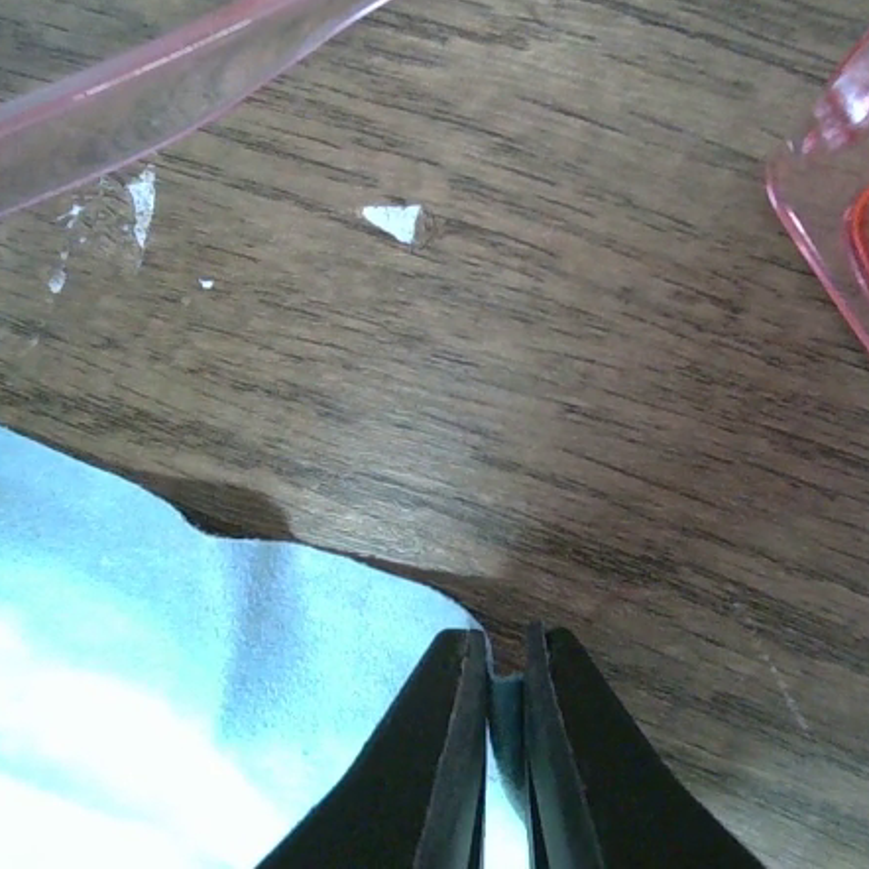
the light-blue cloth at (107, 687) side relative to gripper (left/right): Left
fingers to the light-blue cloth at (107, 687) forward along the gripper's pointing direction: 11 mm
